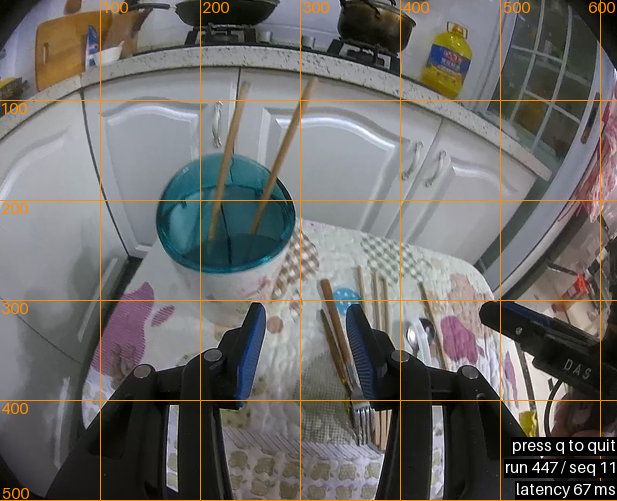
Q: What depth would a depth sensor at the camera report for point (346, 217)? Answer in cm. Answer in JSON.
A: {"value_cm": 63.3}
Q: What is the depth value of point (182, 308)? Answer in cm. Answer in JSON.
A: {"value_cm": 24.4}
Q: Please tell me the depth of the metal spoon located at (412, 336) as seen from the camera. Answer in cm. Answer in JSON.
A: {"value_cm": 27.1}
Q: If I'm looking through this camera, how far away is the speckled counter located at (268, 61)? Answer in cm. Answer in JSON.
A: {"value_cm": 33.1}
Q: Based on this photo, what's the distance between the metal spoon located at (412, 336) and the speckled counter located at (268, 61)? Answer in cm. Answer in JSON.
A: {"value_cm": 49.1}
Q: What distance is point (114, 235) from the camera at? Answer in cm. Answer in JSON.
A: {"value_cm": 64.2}
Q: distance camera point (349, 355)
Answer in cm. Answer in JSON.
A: {"value_cm": 24.7}
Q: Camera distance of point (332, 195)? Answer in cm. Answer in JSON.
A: {"value_cm": 58.2}
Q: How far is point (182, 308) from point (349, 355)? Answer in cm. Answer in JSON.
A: {"value_cm": 19.5}
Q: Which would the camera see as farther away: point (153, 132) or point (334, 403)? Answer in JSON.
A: {"value": "point (153, 132)"}
